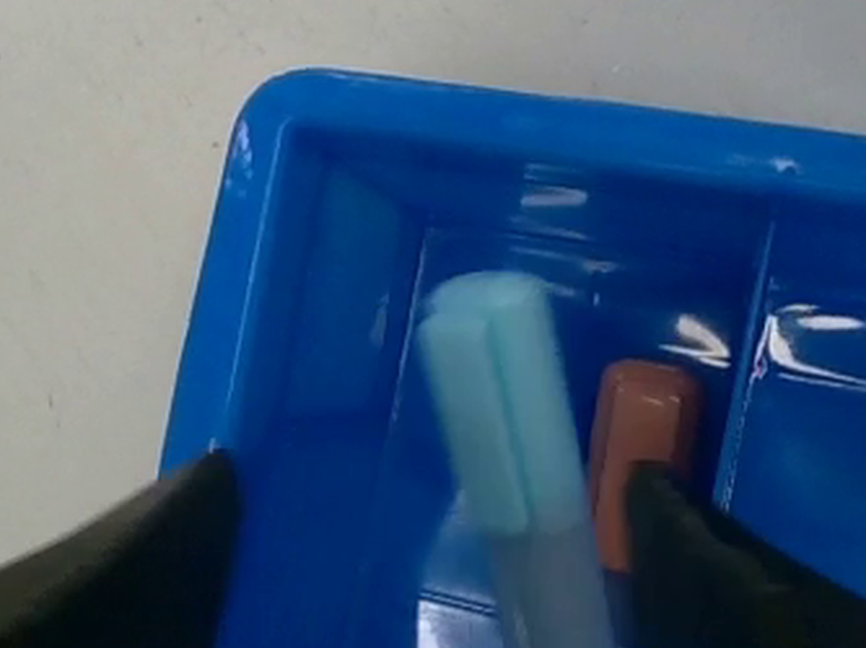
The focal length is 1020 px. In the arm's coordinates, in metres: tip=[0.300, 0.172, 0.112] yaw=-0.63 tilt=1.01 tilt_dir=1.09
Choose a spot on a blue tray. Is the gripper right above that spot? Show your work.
Blue tray: at (499, 125)
Spot straight below the gripper: (504, 482)
Error right in the image: about 0.008 m
Error up in the image: about 0.057 m
Image right, in the arm's axes = (cos(yaw), sin(yaw)) = (cos(-0.63), sin(-0.63)) = (0.808, -0.589)
Image up, in the arm's axes = (-sin(yaw), cos(yaw)) = (0.589, 0.808)
Move = error right * image right + error up * image up = 0.008 * (0.808, -0.589) + 0.057 * (0.589, 0.808) = (0.040, 0.041) m
Goal = tip + move = (0.300, 0.172) + (0.040, 0.041) = (0.340, 0.213) m
Distance to move = sqrt(0.040^2 + 0.041^2) = 0.057 m
Lined up (within 0.02 m)? 0.057 >= 0.02, so no
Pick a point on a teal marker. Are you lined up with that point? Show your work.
Teal marker: at (538, 615)
Spot straight below the gripper: (504, 482)
Error right in the image: about 0.006 m
Error up in the image: about -0.027 m
Image right, in the arm's axes = (cos(yaw), sin(yaw)) = (cos(-0.63), sin(-0.63)) = (0.808, -0.589)
Image up, in the arm's axes = (-sin(yaw), cos(yaw)) = (0.589, 0.808)
Move = error right * image right + error up * image up = 0.006 * (0.808, -0.589) + (-0.027) * (0.589, 0.808) = (-0.011, -0.025) m
Goal = tip + move = (0.300, 0.172) + (-0.011, -0.025) = (0.289, 0.147) m
Distance to move = sqrt((-0.011)^2 + (-0.025)^2) = 0.027 m
Lined up (within 0.02 m)? 0.027 >= 0.02, so no
